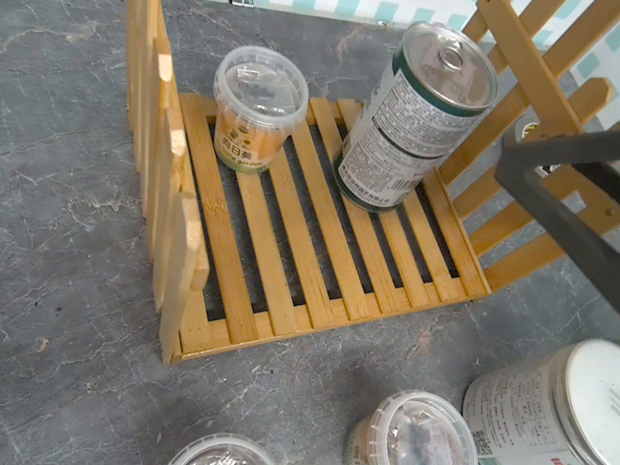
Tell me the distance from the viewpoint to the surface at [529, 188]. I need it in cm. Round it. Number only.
19

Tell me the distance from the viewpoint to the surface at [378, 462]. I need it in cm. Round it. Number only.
23

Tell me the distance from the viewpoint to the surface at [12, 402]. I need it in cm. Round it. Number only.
23

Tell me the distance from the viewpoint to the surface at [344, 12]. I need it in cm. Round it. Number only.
58

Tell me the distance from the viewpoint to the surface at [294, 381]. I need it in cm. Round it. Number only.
30

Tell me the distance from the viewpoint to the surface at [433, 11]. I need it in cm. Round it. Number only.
62

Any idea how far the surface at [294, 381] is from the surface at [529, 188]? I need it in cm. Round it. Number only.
19

